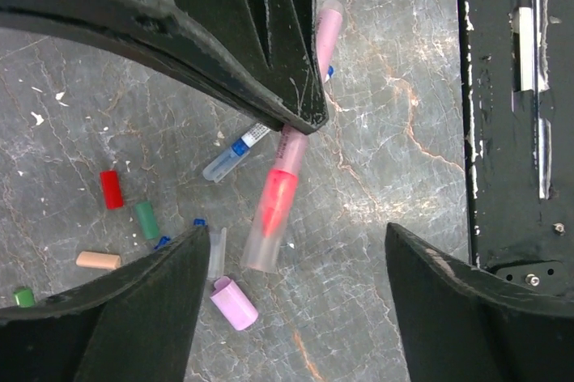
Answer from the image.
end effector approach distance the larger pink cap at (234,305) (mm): 28
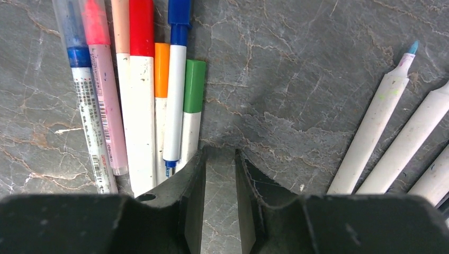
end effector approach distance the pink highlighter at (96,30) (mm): 38
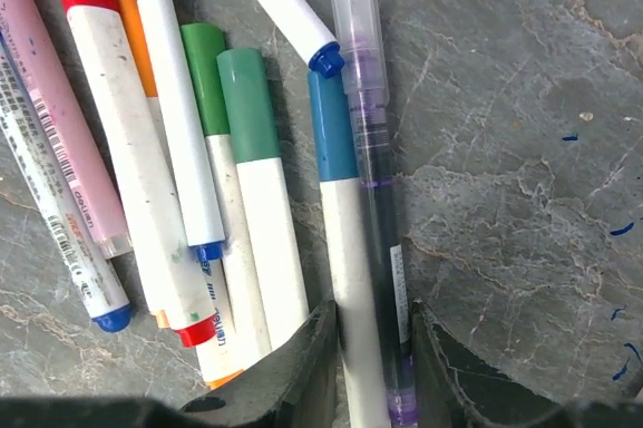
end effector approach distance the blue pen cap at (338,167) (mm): 23
